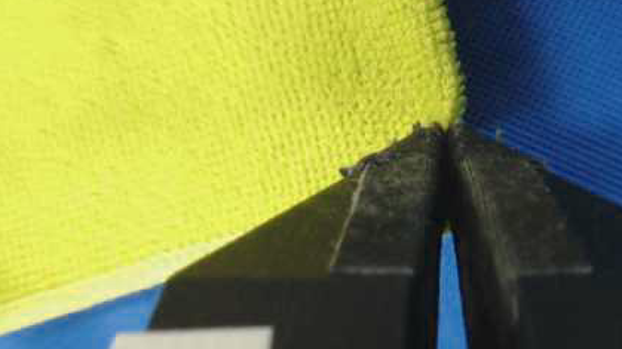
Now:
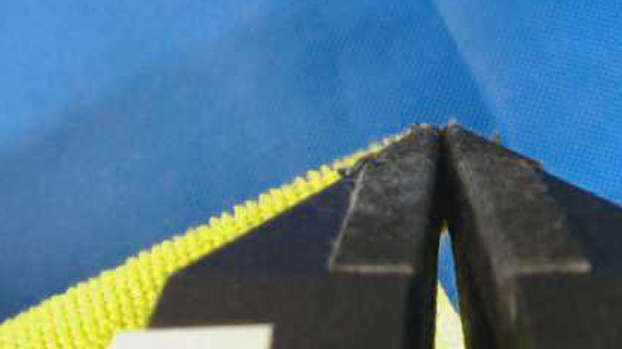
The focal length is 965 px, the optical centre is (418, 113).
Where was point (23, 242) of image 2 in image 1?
out of view
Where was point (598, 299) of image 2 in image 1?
on the gripper
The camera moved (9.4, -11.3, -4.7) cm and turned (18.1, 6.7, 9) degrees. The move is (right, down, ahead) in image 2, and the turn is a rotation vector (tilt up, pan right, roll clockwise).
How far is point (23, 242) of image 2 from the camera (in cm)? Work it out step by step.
Same point in image 1: out of view, so can't triangulate
Depth by eye: about 27.3 cm
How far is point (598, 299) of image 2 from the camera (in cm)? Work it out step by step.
Same point in image 1: it moves with the camera, so can't triangulate
Depth by eye: about 8.0 cm
